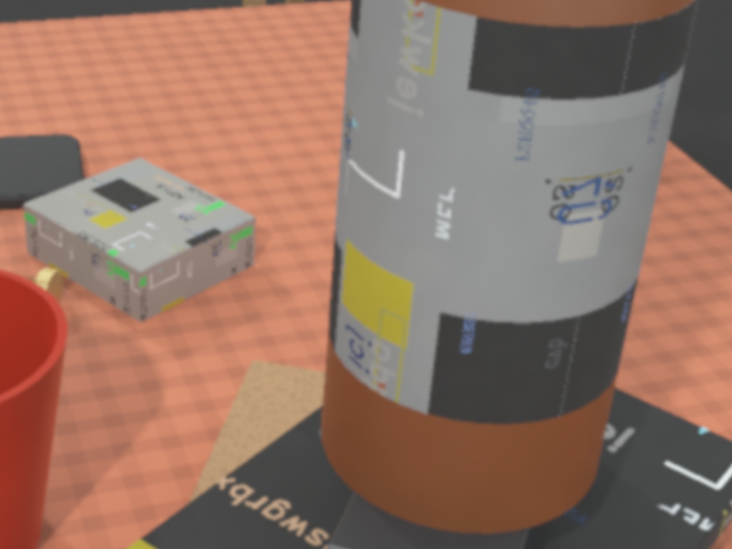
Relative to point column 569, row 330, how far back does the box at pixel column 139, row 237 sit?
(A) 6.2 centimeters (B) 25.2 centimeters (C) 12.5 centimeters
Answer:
(B) 25.2 centimeters
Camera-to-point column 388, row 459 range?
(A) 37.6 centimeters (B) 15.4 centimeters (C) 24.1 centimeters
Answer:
(A) 37.6 centimeters
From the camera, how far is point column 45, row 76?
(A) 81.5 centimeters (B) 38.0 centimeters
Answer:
(A) 81.5 centimeters
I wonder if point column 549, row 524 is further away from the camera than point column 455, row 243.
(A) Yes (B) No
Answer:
(A) Yes
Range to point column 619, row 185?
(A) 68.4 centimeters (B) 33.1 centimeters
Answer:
(B) 33.1 centimeters
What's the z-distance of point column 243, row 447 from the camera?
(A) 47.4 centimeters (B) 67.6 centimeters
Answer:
(A) 47.4 centimeters
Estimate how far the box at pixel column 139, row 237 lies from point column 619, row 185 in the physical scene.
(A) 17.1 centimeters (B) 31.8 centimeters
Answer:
(B) 31.8 centimeters
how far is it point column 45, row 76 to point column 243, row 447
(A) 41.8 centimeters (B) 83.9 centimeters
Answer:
(A) 41.8 centimeters
